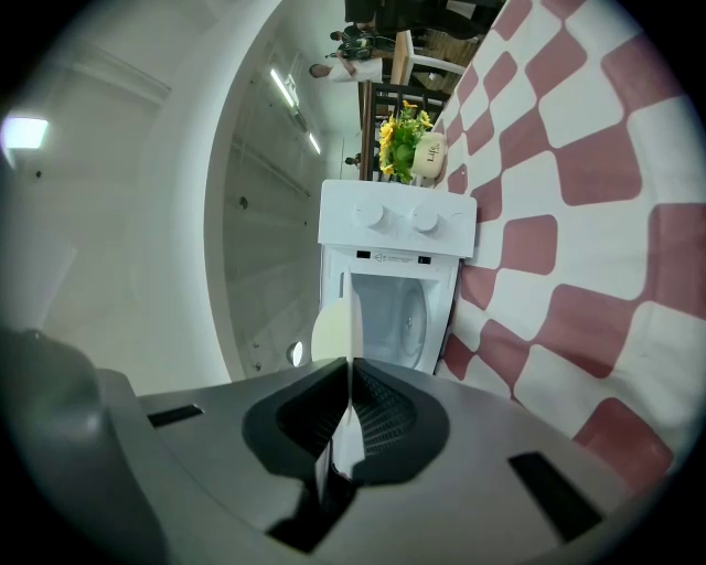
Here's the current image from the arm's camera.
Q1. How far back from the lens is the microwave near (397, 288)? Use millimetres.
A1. 534 mm

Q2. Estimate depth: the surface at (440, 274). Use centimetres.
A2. 26.9 cm

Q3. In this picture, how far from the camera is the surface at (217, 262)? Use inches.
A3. 45.3 in

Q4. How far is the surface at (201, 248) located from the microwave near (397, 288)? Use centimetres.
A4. 143.1 cm

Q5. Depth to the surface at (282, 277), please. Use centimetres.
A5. 419.8 cm

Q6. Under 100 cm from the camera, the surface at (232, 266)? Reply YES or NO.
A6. NO

